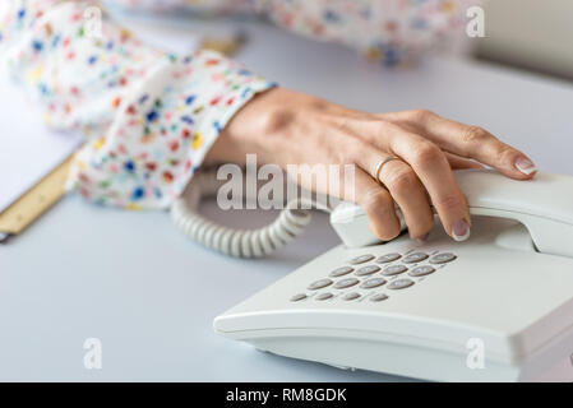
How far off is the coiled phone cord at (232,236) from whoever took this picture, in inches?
28.7 in
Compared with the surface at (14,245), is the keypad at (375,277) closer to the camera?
yes
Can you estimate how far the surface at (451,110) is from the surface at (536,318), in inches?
12.4 in
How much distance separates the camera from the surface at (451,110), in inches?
34.0 in
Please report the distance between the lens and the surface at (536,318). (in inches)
22.5 in
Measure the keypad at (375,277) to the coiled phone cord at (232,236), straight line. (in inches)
4.8 in
